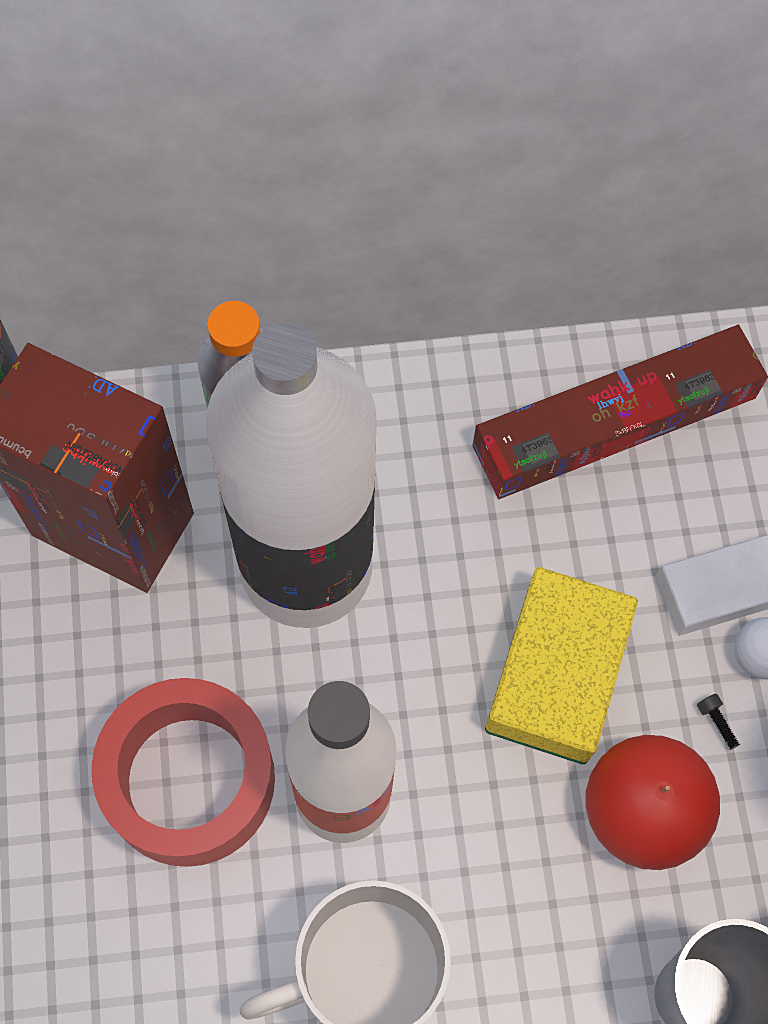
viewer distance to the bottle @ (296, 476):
739 mm
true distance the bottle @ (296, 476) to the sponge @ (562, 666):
262 mm
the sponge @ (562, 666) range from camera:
918 mm
